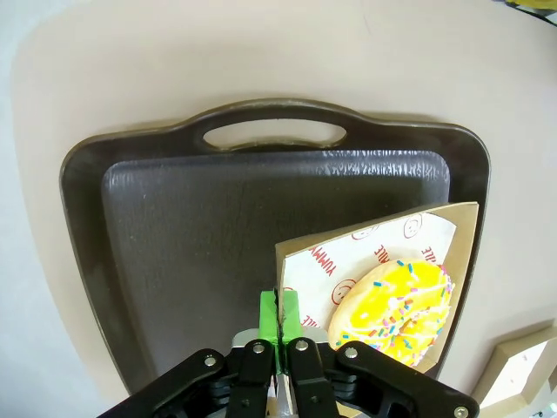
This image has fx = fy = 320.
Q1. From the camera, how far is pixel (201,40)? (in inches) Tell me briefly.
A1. In this image, the depth of pixel (201,40) is roughly 7.0 inches.

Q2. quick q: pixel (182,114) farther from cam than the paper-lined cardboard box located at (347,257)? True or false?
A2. True.

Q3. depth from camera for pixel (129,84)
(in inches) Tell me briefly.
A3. Pixel (129,84) has a depth from the camera of 7.2 inches.

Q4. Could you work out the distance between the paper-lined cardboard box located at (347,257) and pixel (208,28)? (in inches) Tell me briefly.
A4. The distance from the paper-lined cardboard box located at (347,257) to pixel (208,28) is 6.4 inches.

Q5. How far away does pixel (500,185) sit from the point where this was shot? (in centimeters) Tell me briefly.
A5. Along the camera's viewing axis, pixel (500,185) is 21.0 centimeters out.

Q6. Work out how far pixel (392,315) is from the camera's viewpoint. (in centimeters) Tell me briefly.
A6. Relative to the camera, pixel (392,315) sits at a depth of 16.2 centimeters.

